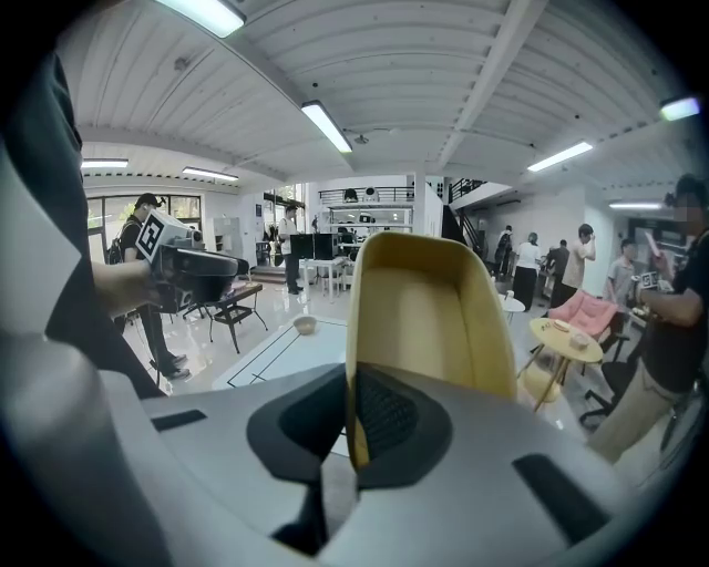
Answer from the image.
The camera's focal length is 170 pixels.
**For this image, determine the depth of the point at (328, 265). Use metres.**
2.843 m

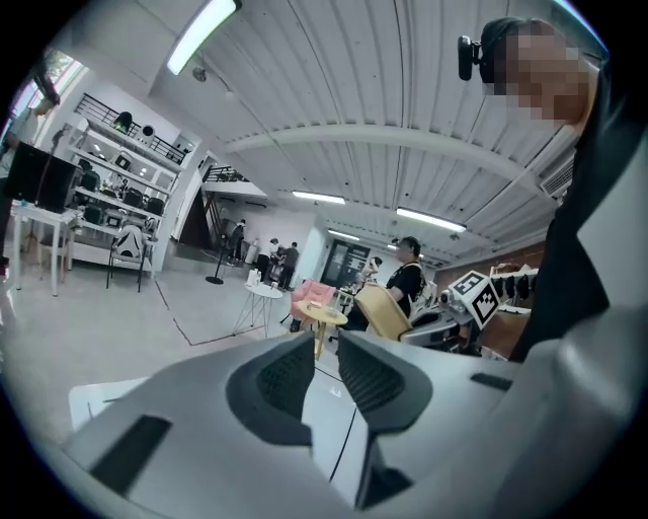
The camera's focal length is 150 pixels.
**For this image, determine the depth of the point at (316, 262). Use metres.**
5.004 m

